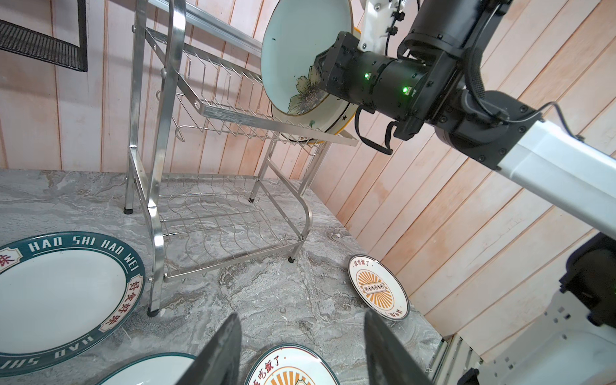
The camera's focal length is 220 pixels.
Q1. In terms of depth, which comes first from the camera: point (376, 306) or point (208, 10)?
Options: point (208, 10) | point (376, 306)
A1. point (208, 10)

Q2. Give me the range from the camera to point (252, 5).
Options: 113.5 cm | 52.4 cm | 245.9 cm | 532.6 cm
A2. 52.4 cm

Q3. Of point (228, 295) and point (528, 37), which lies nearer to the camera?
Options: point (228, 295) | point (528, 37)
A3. point (228, 295)

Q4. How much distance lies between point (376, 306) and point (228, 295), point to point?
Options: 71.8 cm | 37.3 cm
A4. 37.3 cm

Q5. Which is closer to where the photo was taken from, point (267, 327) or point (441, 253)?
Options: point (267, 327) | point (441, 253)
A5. point (267, 327)

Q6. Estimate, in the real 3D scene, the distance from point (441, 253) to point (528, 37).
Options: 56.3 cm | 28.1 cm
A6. 56.3 cm

